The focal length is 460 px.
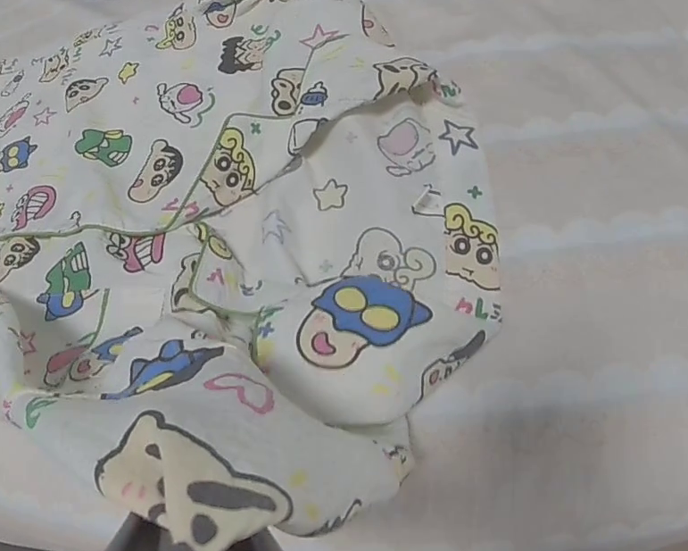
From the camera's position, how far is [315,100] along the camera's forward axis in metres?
0.287

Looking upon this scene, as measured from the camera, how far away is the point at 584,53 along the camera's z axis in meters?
0.307

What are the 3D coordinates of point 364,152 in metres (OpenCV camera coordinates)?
(0.014, -0.071, 0.274)

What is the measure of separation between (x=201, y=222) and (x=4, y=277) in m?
0.153

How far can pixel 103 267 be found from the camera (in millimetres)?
252

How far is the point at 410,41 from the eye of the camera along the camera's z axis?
328mm

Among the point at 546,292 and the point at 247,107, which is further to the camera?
the point at 247,107

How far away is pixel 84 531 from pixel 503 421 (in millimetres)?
227

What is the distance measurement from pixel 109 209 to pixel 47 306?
7.8cm

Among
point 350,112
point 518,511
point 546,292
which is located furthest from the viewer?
point 350,112

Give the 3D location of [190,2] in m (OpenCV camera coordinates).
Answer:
(-0.123, -0.246, 0.359)

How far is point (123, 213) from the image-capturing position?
0.278 m

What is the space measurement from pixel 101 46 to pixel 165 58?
0.087m

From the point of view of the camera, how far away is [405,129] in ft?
0.936

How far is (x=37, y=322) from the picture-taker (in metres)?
0.243

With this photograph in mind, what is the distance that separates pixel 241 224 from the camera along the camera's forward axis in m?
0.276

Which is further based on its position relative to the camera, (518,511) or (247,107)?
(247,107)

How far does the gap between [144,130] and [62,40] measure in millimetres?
232

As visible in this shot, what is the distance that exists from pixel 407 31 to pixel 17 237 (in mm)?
336

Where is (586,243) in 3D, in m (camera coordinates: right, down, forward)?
(0.131, -0.015, 0.250)

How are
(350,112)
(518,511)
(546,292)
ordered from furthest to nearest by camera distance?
(350,112) > (546,292) > (518,511)

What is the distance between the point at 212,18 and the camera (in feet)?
1.169

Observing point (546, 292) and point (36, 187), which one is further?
point (36, 187)
